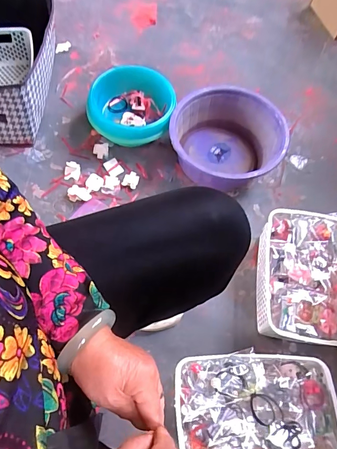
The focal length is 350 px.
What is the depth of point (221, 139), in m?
0.845
